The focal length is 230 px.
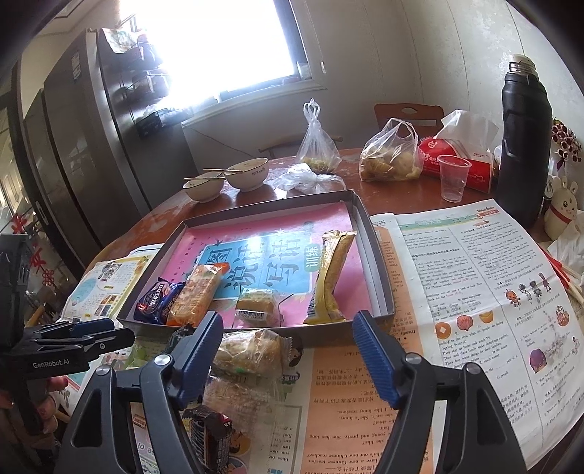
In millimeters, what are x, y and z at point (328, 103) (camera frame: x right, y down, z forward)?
(227, -889, 1085)

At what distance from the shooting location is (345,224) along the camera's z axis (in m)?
0.297

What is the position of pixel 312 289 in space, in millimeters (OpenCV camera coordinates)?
(24, 36, 230)

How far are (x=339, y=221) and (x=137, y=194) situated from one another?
936 mm

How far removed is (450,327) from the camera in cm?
16.3

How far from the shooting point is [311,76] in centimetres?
99.6

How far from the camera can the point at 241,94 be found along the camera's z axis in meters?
1.112

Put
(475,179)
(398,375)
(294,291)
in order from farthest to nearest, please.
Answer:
(475,179) > (294,291) > (398,375)

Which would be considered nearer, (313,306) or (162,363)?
(162,363)

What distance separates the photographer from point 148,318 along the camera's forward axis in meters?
0.217

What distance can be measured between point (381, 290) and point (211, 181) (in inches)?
18.16

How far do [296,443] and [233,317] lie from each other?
13.9 cm

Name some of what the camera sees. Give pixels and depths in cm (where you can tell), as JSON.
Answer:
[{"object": "red tissue pack", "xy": [471, 164]}, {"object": "dark-wrapped snack", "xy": [209, 430], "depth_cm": 10.3}, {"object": "clear cup", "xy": [452, 177]}, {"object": "black flask", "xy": [523, 146]}, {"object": "clear-wrapped pastry", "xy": [248, 352]}, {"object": "shallow grey tray", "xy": [379, 270], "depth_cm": 20.5}]

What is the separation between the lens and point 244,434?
12.2 cm

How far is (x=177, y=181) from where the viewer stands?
1.120 meters

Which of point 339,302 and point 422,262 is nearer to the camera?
point 339,302

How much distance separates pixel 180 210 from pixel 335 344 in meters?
0.541

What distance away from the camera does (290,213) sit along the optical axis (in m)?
0.355
